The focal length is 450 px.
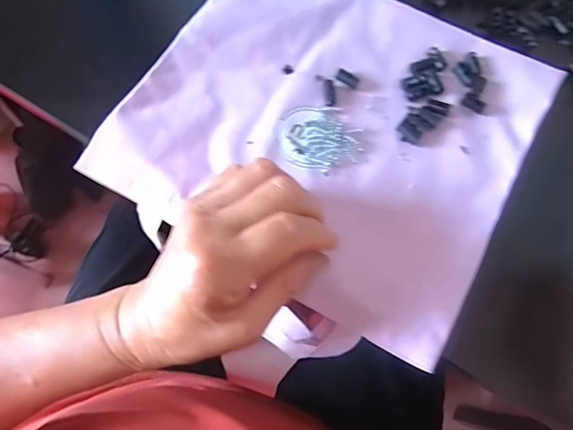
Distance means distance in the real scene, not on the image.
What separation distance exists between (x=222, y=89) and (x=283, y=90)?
4.5 cm

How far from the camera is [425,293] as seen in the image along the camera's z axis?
28.1 cm

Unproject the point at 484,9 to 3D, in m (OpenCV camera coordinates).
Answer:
(0.158, -0.164, 0.359)

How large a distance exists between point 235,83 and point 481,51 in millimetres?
190

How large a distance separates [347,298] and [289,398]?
280mm

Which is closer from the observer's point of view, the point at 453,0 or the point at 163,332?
the point at 163,332

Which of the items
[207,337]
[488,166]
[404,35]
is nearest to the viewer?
[207,337]

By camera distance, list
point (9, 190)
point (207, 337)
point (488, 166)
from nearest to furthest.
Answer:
point (207, 337) < point (488, 166) < point (9, 190)

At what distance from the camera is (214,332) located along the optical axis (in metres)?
0.230

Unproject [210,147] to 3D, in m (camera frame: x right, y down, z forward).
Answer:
(-0.052, -0.047, 0.311)

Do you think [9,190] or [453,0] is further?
[9,190]

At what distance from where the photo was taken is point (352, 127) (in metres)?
0.321

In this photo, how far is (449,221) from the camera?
29.8 centimetres

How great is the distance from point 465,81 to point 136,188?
0.250 metres

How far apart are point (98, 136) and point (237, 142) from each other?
3.72 inches

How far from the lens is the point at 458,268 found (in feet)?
0.928

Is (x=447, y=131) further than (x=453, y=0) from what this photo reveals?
No

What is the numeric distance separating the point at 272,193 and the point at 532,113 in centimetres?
21.4

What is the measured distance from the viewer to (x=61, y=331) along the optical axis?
10.12 inches

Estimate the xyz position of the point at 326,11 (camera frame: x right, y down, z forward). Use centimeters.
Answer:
(3.2, -16.1, 35.6)

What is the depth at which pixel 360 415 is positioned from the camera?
1.493ft

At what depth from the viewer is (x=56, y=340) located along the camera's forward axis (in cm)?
25.4

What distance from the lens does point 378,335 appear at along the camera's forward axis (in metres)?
0.276
